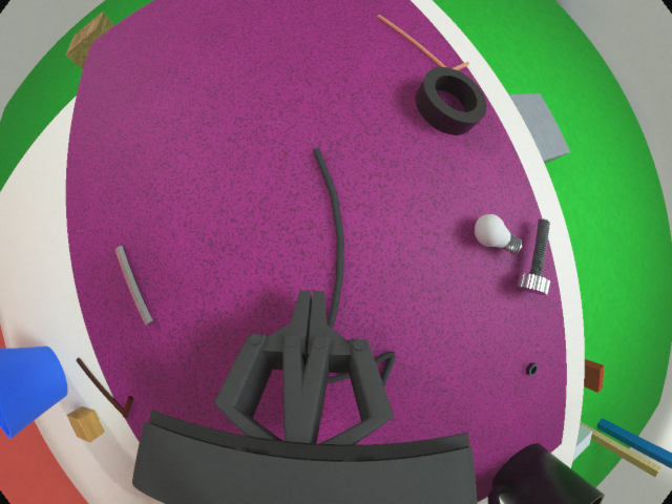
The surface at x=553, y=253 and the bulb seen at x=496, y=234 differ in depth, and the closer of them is the bulb seen at x=496, y=234.
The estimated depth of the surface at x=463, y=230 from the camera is 15 cm.
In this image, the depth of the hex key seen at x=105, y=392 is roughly 13 cm.
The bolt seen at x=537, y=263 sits 14 cm from the camera.
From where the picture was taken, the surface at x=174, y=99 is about 15 cm away.
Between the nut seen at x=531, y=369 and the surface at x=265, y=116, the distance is 27 cm.
